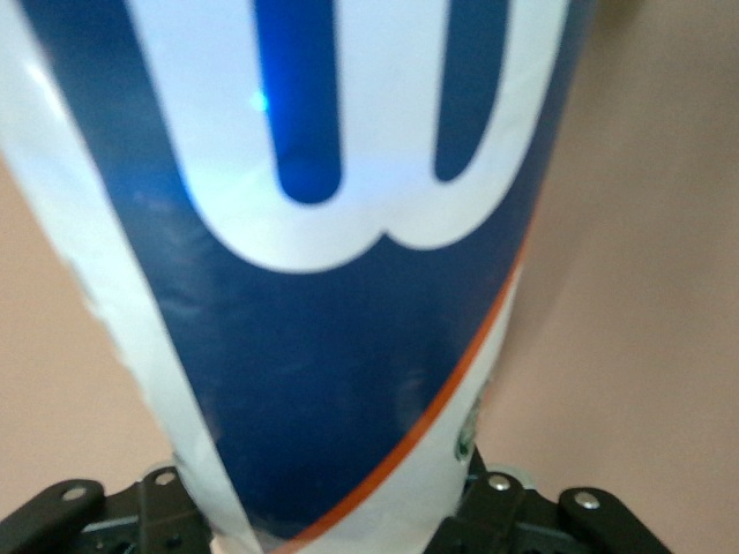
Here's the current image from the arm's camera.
| farther from camera (pixel x=617, y=196 vs the can at x=345, y=289) | Pixel x=617, y=196 |
| farther from camera (pixel x=616, y=81 vs pixel x=10, y=155) | Pixel x=616, y=81 |
| farther from camera (pixel x=614, y=52 vs pixel x=394, y=533) | Pixel x=614, y=52 |
